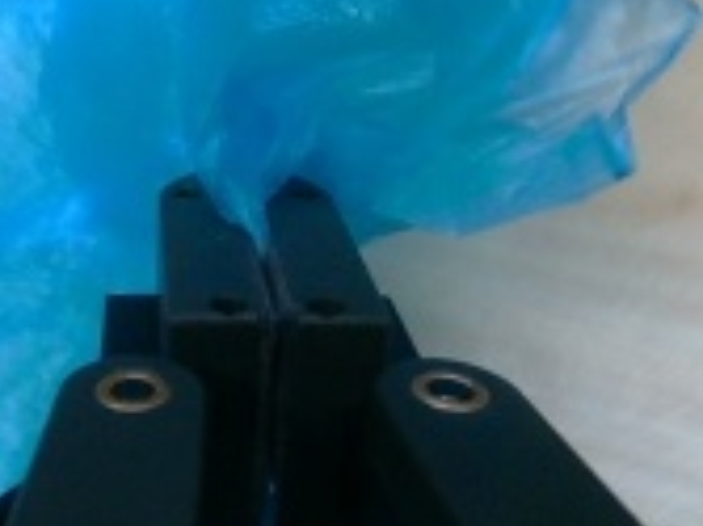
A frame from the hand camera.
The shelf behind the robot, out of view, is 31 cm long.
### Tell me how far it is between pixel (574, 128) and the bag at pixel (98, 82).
about 7.6 cm

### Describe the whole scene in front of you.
My dark gripper fingers come up from the bottom of the view, with their tips pinching some crinkled, shiny blue plastic. The plastic fills much of the upper and left parts of the view. A pale, slightly blurry surface shows on the right.

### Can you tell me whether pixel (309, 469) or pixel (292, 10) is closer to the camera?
pixel (309, 469)

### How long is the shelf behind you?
31 cm long

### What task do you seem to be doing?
I seem to be gripping a piece of blue plastic to move or handle it.

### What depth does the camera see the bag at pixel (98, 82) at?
about 15.0 cm

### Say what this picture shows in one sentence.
A dark two-fingered gripper is closed on a piece of thin, translucent blue plastic above a pale surface.

